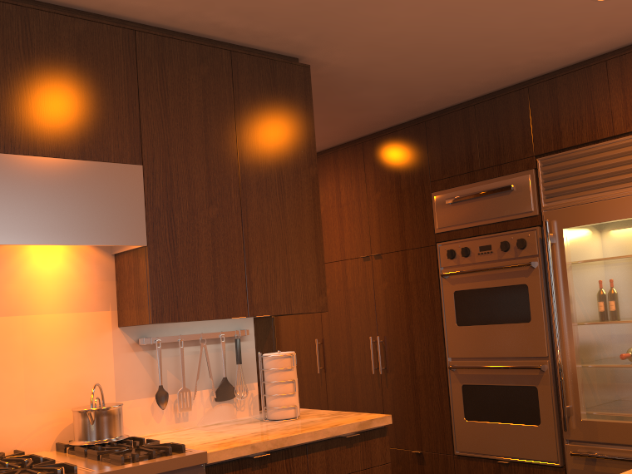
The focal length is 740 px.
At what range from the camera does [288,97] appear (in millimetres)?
3450

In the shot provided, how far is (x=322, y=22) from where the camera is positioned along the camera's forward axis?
3.17m

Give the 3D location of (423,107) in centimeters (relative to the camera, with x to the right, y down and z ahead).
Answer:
(67, -80, 455)

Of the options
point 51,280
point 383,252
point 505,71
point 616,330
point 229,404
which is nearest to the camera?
point 51,280

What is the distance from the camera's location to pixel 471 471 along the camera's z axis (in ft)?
14.2

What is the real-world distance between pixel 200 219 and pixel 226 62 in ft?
2.35

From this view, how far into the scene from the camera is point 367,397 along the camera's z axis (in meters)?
5.07

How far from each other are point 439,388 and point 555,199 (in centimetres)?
141

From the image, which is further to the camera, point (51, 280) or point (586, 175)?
point (586, 175)

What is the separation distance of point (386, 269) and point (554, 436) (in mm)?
1583

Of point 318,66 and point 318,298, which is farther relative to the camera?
point 318,66

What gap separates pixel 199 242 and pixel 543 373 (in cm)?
207

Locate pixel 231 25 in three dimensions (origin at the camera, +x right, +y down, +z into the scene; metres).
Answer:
(-0.35, -0.88, 3.14)

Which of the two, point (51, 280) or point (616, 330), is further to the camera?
point (616, 330)

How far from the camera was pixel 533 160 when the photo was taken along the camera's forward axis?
4041 millimetres

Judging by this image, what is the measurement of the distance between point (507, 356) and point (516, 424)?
385mm

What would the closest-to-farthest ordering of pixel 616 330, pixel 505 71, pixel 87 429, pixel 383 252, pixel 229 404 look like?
pixel 87 429, pixel 229 404, pixel 616 330, pixel 505 71, pixel 383 252

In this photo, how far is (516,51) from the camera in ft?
12.0

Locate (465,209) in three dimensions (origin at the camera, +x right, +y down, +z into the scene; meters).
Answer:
(0.90, -0.17, 4.39)

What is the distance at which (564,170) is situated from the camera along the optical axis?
3.89 m

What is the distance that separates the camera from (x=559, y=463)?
3865mm

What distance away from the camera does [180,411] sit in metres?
3.18

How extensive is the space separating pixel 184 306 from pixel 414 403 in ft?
7.36
